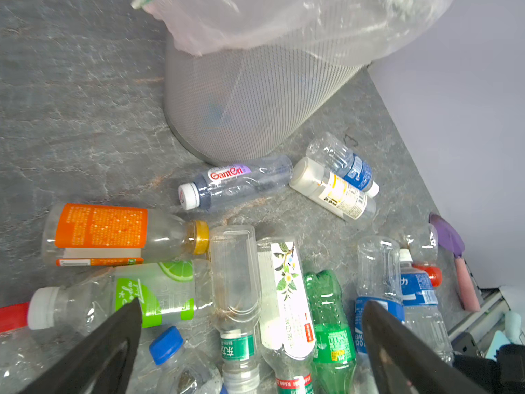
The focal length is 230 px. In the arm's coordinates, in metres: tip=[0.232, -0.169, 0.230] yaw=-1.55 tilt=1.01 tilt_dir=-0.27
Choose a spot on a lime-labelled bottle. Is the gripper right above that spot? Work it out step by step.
Lime-labelled bottle: pixel (171, 287)
Going straight down, the gripper lands at: (173, 318)
Offset right in the image ≈ -0.005 m
Offset up in the image ≈ 0.026 m
Image right, in the arm's axes = (cos(yaw), sin(yaw)) = (cos(-1.55), sin(-1.55)) = (0.021, -1.000)
Image up, in the arm's axes = (-sin(yaw), cos(yaw)) = (1.000, 0.021)
Move = offset right × image right + offset up × image up = -0.005 × (0.021, -1.000) + 0.026 × (1.000, 0.021) = (0.026, 0.006) m
Goal = tip + move = (0.232, -0.169) + (0.026, 0.006) = (0.258, -0.163) m
Length of the move = √(0.026² + 0.006²) = 0.027 m
Lined up (within 0.02 m)? 0.027 ≥ 0.02, so no
